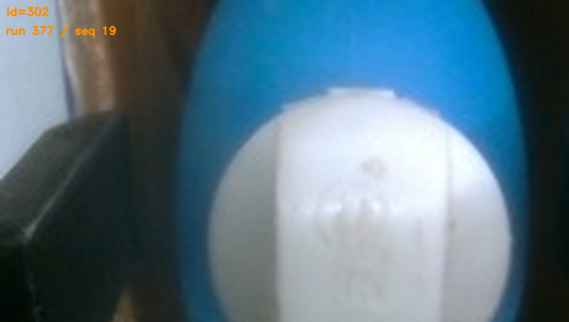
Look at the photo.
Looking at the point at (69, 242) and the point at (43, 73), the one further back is the point at (43, 73).
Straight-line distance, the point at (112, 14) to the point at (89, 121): 3.3 centimeters.
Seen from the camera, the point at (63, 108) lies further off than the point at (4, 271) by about 21.8 centimeters.
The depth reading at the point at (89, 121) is 9.2 centimeters.
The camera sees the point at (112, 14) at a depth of 11.8 centimeters.
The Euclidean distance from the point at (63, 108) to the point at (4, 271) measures 23.0 centimeters.
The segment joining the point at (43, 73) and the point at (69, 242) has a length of 22.6 centimeters.
